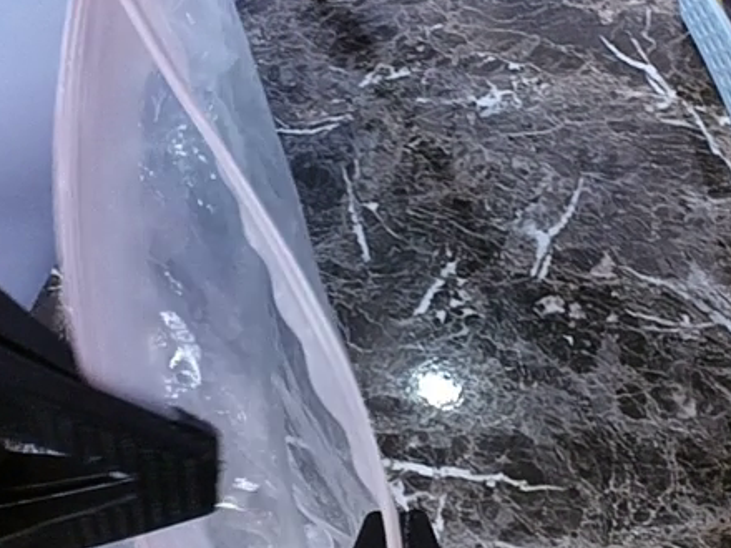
(1) For this image, determine the depth of the surface at [396, 186]. Tell me briefly.
Solution: Looks like 38 centimetres.
(2) Work out how far the surface at [60, 494] is from the camera's viewpoint. Answer in a sentence.
Solution: It's 10 centimetres away.
(3) Camera-wise, the surface at [470, 268] or the surface at [698, 391], which is closer? Answer in a sentence.
Solution: I'd say the surface at [698, 391].
